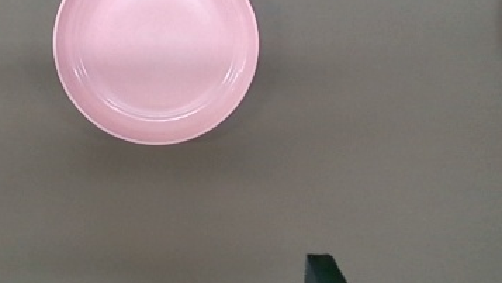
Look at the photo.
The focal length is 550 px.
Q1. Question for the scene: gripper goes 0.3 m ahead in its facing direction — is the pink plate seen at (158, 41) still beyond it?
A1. yep

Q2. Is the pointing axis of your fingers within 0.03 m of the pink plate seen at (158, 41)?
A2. nope

